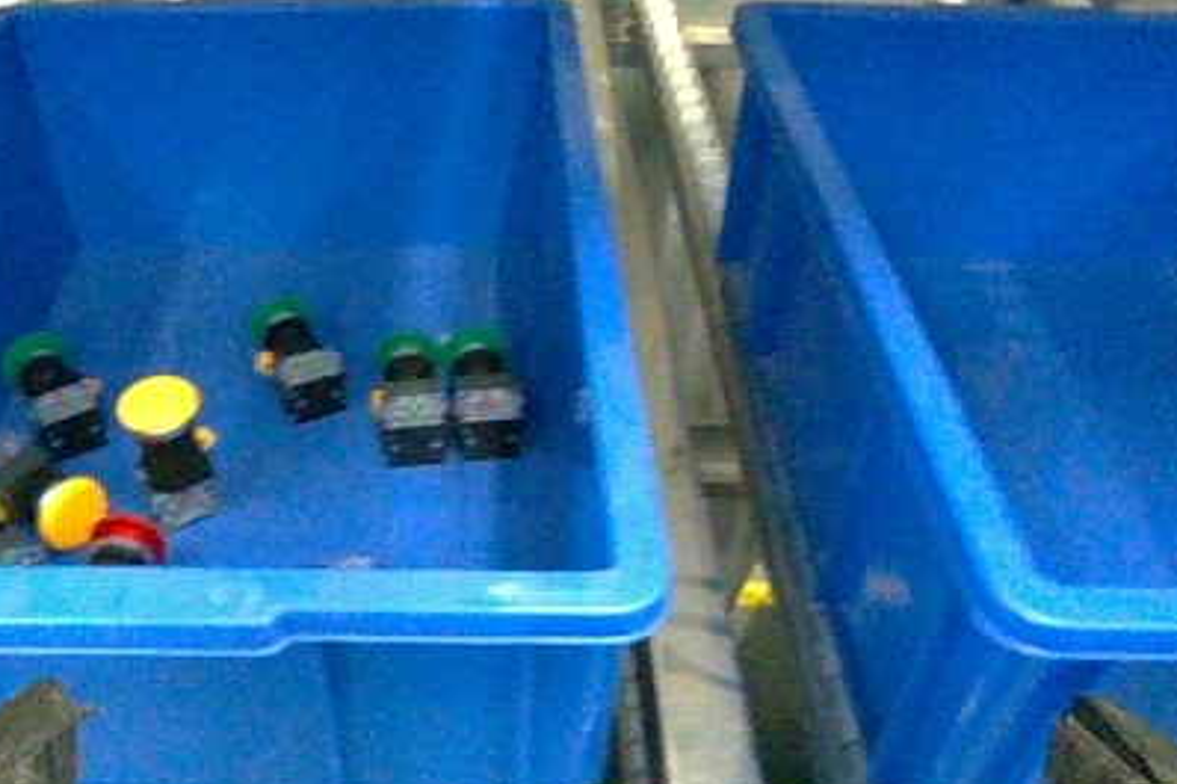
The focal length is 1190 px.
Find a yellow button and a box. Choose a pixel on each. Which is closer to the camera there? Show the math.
Yellow button: at (167, 412), depth ≈ 60.2 cm
Box: at (1033, 596), depth ≈ 36.3 cm
Comparison: 36.3 < 60.2
Closer to the camera: box
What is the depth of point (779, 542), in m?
0.590
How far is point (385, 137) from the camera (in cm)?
78.9
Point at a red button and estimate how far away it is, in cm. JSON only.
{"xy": [122, 539], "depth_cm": 56.6}
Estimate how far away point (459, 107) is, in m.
0.775
